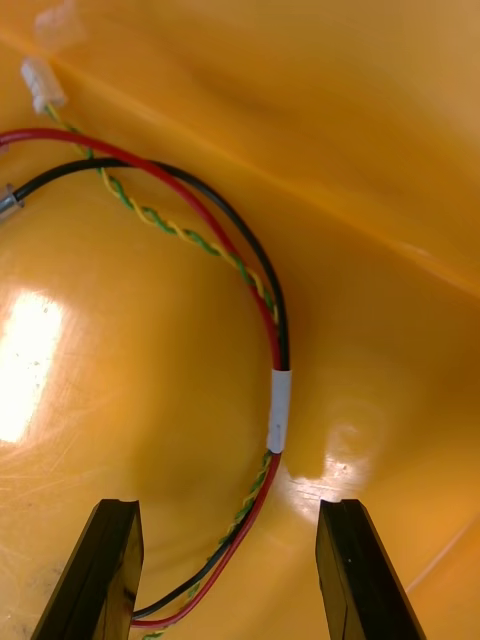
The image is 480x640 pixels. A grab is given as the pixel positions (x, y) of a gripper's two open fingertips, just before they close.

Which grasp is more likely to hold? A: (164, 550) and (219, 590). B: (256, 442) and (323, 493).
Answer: A

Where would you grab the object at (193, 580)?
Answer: [[148, 556], [217, 593]]

